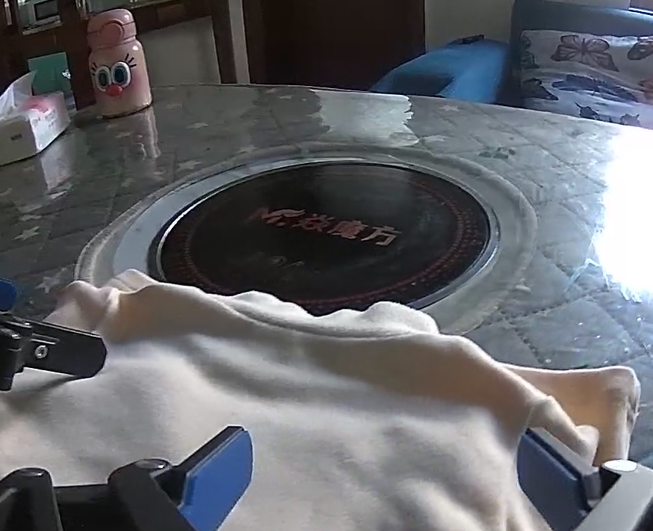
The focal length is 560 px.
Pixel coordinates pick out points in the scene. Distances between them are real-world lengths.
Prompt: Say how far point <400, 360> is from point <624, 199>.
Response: The distance is about 27.4 cm.

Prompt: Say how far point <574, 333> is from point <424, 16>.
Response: The distance is about 199.3 cm.

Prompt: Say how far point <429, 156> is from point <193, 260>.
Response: The distance is about 22.7 cm.

